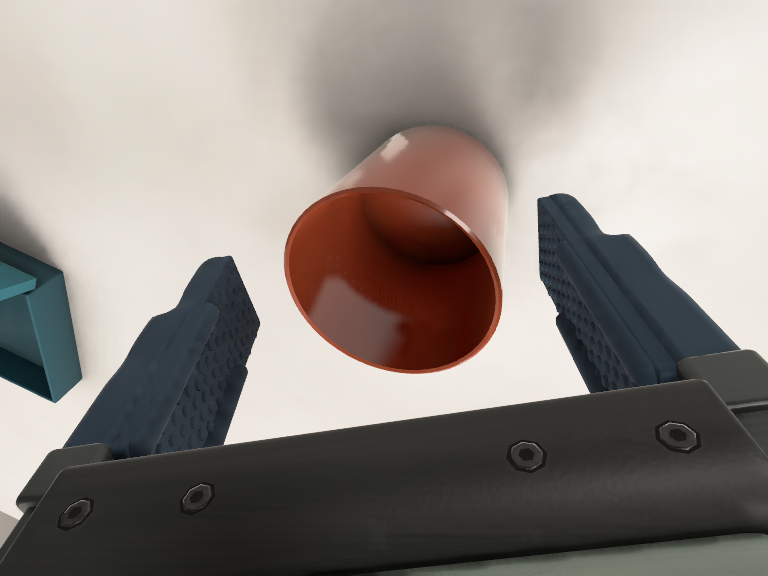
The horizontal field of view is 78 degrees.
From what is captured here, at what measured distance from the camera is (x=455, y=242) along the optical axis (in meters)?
0.22

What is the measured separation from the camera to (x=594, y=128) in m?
0.18

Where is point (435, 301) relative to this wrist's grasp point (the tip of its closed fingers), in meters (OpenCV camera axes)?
(0.021, 0.013, 0.054)

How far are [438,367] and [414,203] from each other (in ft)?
0.25

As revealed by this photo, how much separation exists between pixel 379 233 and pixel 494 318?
0.298ft

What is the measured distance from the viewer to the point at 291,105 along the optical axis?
213 mm

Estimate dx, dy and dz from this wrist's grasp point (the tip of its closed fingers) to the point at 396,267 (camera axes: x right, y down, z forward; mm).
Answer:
(5, -2, 71)

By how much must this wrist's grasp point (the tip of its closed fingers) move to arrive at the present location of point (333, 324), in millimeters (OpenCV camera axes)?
(-21, 22, 34)

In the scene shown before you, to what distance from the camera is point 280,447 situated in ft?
0.22

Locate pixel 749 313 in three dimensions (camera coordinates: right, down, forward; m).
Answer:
(0.158, 0.011, 0.206)

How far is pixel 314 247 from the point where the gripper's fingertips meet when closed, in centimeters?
4.2

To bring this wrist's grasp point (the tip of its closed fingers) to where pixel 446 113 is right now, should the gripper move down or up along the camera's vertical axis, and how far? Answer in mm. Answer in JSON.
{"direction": "up", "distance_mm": 64}

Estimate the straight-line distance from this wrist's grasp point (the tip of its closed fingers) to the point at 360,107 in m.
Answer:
0.09

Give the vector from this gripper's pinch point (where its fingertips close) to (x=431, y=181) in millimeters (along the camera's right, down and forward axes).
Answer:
(13, -26, -6)

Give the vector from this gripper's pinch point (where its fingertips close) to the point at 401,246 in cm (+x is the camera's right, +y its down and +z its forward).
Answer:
(0.7, -1.3, 7.5)

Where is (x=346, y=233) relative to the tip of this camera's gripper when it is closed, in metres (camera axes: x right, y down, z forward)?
(-0.017, -0.016, 0.054)

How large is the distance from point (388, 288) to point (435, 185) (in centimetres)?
7.6

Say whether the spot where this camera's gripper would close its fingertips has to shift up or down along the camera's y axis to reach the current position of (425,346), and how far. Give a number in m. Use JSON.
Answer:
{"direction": "down", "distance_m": 0.030}

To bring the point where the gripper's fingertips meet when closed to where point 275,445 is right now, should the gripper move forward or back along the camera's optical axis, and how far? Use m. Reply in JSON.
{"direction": "back", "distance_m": 0.085}

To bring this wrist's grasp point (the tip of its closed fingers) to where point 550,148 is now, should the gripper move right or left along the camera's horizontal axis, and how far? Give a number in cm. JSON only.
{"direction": "right", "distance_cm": 6.5}
